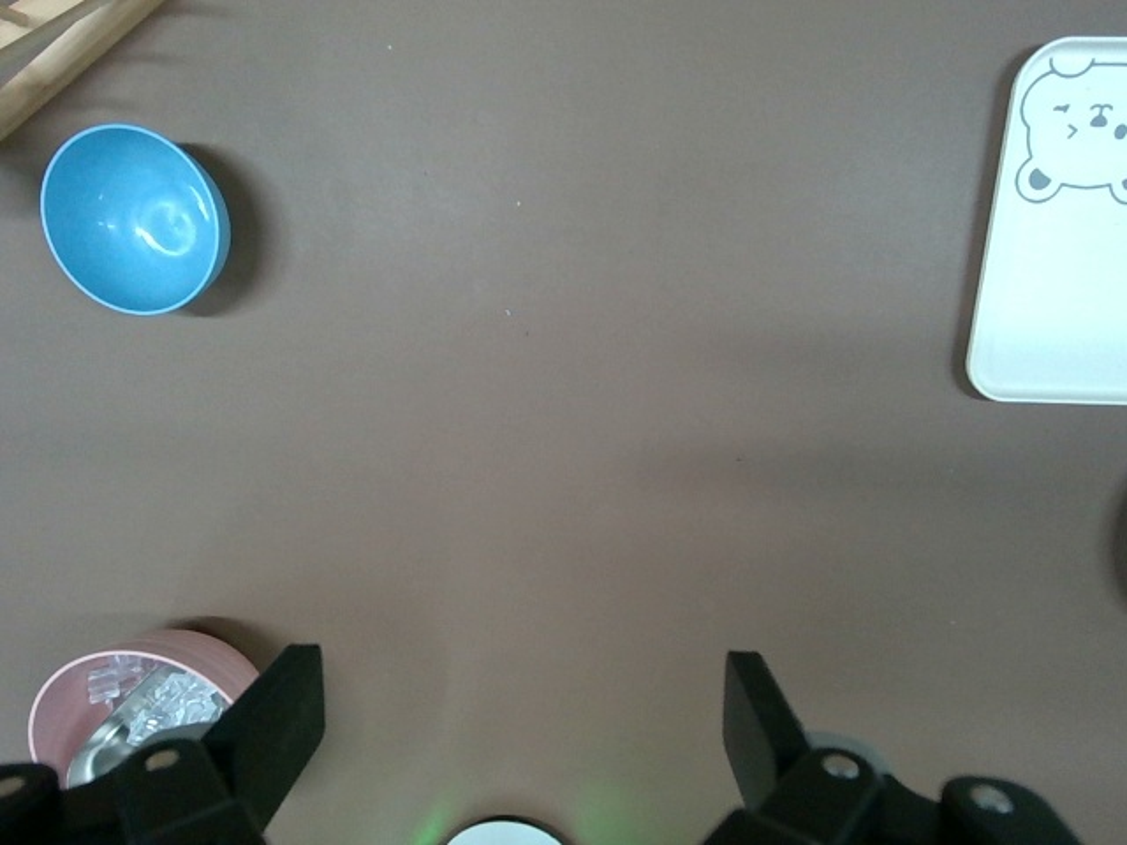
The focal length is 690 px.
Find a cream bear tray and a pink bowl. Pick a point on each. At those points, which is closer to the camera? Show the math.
Cream bear tray: at (1050, 312), depth: about 54.1 cm
Pink bowl: at (64, 717), depth: about 60.4 cm
Comparison: 54.1 < 60.4
Closer to the camera: cream bear tray
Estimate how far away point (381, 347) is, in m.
0.57
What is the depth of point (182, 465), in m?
0.60
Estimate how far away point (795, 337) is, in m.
0.56
